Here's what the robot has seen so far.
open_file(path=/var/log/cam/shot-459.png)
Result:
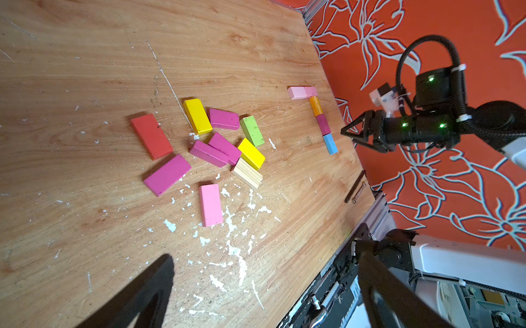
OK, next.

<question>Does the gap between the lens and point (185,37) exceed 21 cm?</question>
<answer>yes</answer>
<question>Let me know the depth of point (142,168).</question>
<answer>26.0 cm</answer>
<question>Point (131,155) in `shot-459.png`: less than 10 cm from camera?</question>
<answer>no</answer>
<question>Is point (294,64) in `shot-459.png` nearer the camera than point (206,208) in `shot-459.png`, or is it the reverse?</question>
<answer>point (206,208) in `shot-459.png`</answer>
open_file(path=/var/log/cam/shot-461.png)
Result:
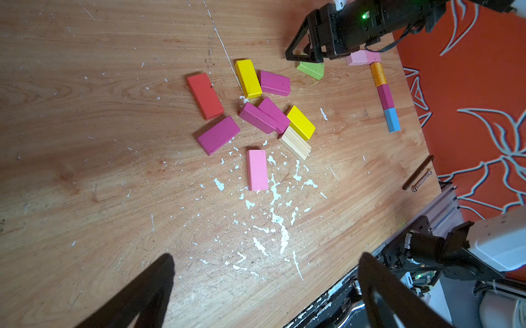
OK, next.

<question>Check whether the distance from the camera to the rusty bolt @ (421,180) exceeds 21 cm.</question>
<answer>yes</answer>
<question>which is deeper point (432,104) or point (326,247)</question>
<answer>point (432,104)</answer>
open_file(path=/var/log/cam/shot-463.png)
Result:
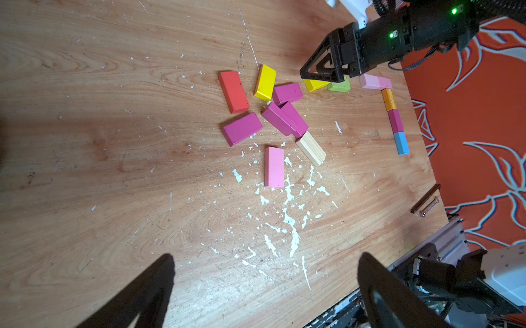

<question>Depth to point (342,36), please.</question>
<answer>27.3 cm</answer>
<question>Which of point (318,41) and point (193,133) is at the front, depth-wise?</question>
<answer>point (193,133)</answer>
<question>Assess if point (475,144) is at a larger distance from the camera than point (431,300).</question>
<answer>yes</answer>
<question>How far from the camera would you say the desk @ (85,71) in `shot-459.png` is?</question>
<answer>25.0 cm</answer>
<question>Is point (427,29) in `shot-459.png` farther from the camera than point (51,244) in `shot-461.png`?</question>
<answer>yes</answer>
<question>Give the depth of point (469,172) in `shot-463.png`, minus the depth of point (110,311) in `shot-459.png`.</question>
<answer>49.1 cm</answer>
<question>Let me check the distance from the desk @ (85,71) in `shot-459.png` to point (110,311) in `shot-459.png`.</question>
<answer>31.4 cm</answer>
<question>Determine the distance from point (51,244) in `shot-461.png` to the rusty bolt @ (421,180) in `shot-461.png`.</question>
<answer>71.9 cm</answer>
